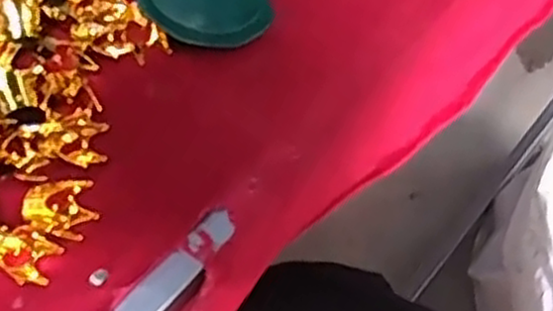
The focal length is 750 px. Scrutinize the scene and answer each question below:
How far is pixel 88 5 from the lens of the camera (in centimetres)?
43.0

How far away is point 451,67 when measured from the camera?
0.49 meters

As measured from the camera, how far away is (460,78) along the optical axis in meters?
0.51

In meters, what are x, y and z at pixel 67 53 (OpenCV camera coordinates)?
(-0.112, -0.055, 0.418)

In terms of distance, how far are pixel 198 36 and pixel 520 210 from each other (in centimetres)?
44.5

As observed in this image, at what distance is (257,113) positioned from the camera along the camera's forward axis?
15.69 inches

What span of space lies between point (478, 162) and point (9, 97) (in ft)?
3.34

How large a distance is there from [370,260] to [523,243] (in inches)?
19.71

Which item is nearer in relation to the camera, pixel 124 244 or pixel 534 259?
pixel 124 244

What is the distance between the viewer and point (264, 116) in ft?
1.30

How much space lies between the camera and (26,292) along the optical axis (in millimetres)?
357

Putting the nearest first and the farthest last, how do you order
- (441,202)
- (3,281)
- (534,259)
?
(3,281) → (534,259) → (441,202)

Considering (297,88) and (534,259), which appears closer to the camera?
(297,88)

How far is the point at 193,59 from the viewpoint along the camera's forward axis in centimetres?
42.1

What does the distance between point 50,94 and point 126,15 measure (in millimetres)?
63

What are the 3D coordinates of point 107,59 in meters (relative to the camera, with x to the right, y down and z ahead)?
(-0.092, -0.053, 0.423)

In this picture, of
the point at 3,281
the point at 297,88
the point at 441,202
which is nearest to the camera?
the point at 3,281

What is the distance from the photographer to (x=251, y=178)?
15.08 inches

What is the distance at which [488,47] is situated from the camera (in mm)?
519

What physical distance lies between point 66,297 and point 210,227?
7.2 centimetres

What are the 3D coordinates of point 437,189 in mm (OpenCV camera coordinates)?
(265, 56, 1215)

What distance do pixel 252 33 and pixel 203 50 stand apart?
0.03 m

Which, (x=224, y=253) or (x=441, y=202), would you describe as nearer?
(x=224, y=253)
